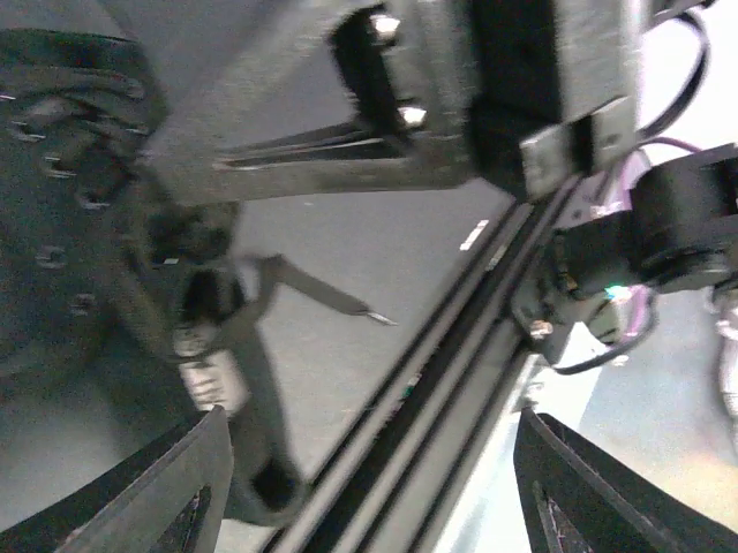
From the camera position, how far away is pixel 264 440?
0.172 meters

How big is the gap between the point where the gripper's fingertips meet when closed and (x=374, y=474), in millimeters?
179

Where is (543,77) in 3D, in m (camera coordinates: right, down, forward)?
(0.036, -0.042, 0.093)

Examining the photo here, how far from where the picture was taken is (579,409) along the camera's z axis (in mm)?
379

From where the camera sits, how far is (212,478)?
0.282 ft

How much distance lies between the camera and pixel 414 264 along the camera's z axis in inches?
12.31

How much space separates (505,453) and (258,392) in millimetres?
210

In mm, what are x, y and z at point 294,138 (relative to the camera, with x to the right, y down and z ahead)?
(-21, -40, 128)

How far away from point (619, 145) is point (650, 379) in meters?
0.453

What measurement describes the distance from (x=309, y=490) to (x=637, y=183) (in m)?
0.306

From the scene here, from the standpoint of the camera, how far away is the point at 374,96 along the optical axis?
120 millimetres

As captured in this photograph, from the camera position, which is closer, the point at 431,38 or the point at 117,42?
the point at 431,38

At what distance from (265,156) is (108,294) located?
84 mm

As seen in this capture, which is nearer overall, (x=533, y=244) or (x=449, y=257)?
(x=449, y=257)

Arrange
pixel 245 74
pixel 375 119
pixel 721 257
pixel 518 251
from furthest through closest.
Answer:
pixel 518 251 → pixel 721 257 → pixel 375 119 → pixel 245 74

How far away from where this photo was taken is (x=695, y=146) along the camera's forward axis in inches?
21.96

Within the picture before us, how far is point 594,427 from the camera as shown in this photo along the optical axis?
38.7 centimetres

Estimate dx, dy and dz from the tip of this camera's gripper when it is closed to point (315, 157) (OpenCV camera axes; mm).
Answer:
(-15, -64, 20)

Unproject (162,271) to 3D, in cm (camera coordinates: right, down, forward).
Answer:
(-7.4, -0.3, 16.0)

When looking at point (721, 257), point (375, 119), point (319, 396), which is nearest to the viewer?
point (375, 119)

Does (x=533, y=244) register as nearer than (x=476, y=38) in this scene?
No

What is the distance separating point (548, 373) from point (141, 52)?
344mm

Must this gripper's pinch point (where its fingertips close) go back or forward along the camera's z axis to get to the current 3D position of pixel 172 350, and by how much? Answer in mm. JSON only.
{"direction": "forward", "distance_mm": 61}

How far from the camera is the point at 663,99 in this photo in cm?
55.7

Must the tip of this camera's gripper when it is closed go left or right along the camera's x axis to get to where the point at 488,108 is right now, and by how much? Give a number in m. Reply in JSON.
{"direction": "right", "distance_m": 0.028}

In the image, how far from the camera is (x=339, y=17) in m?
0.091

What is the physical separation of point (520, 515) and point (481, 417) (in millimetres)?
73
